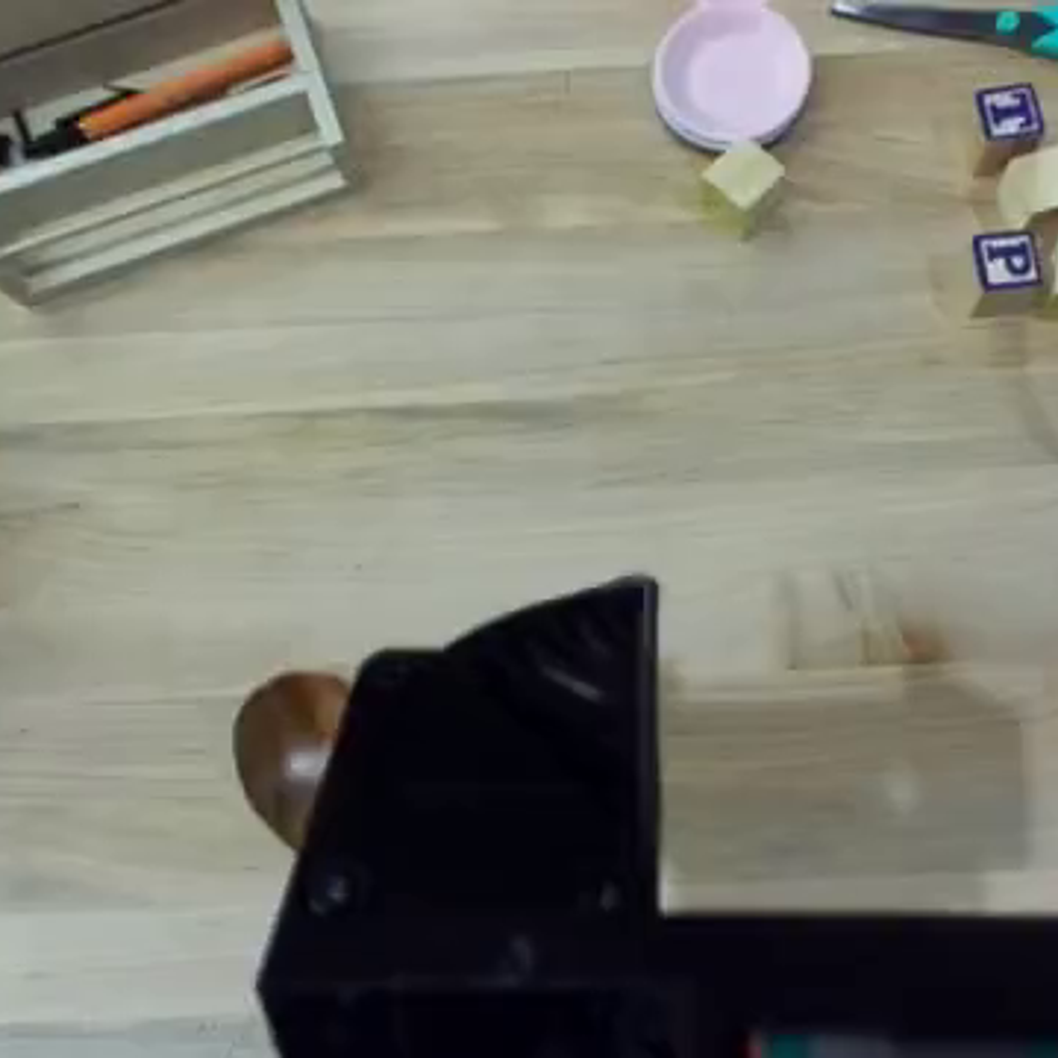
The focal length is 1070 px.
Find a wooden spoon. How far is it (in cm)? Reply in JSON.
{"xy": [286, 721], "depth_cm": 47.2}
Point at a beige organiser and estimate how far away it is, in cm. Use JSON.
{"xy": [74, 216], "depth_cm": 55.0}
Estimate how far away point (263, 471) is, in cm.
52.3
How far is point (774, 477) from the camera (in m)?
0.512
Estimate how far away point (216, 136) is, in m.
0.535
